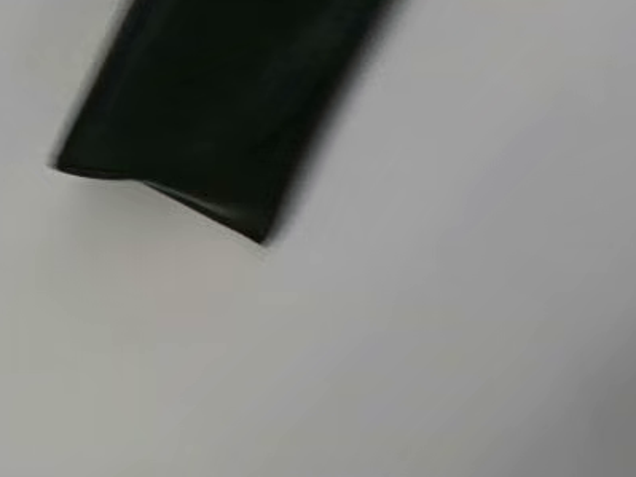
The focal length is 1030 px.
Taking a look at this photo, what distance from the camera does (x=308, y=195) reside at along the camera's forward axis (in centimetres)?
32.7

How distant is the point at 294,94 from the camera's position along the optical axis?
290 mm

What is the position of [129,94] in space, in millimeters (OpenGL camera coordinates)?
(-54, 41, -294)

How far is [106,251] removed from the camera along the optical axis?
1.154ft

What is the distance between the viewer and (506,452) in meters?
0.33

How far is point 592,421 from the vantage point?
1.036ft

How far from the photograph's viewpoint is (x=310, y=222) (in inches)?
12.95

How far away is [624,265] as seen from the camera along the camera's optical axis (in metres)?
0.30

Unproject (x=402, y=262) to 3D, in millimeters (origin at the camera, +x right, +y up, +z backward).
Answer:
(26, -7, -323)

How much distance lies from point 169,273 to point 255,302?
3.2 centimetres

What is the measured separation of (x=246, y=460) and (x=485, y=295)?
0.10 m

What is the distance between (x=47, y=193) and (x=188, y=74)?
0.09 m

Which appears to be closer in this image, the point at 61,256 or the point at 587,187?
the point at 587,187

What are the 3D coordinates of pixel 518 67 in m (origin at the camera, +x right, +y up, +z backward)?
(0.058, 0.050, -0.301)

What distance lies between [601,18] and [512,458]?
13.6 cm

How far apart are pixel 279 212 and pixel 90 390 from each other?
0.336 feet

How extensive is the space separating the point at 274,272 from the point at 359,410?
0.05 metres

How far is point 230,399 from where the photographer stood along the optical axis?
1.146 feet

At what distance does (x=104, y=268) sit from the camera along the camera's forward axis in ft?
1.16
